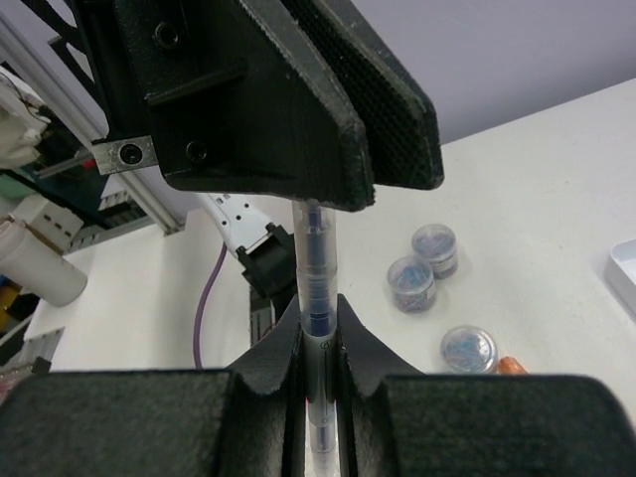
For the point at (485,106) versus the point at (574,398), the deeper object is the point at (485,106).
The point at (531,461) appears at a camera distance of 0.030 m.
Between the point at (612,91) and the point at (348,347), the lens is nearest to the point at (348,347).
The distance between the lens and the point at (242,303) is 0.624 m.
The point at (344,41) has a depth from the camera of 0.072 m.
